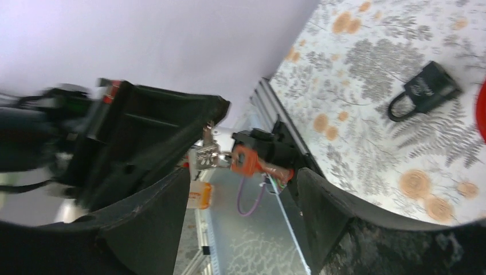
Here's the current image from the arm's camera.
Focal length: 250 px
Tell me whether the black padlock is left or right of the end effector.

right

From the tips of the fingers, how far forward along the approach axis is the black padlock in mm? Number only.

175

